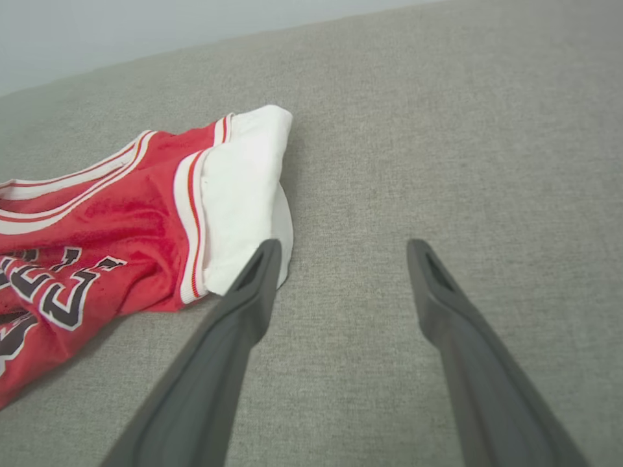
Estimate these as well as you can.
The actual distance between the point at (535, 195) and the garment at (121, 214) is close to 268 mm.
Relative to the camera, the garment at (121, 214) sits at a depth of 227 mm.
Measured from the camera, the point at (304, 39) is 340 mm away.
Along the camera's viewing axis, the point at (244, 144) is 209 mm out.
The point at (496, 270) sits 164 mm from the camera.
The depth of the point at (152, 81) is 366 mm.
